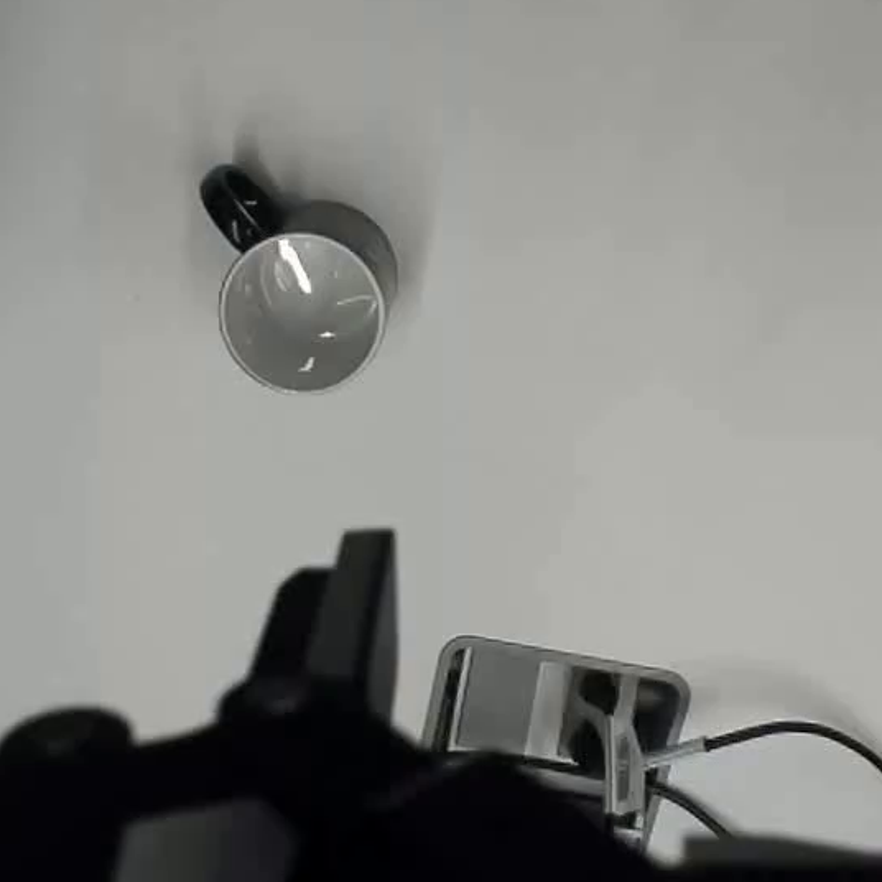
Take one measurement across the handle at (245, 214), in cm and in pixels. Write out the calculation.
True size ≈ 4.3 cm
Opposite edges: (206, 175), (268, 238)
Apparent size = √((268 - 206)² + (238 - 175)²) = 88 px
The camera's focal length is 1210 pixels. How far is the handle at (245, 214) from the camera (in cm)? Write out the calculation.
Depth = focal length · true size / apparent size = 1210 · 4.3 / 88 = 59.1 cm
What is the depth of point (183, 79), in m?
0.65
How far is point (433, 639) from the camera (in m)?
0.76
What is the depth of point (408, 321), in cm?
69.1
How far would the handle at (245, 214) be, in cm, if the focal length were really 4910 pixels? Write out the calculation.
Depth = focal length · true size / apparent size = 4910 · 4.3 / 88 = 239.9 cm
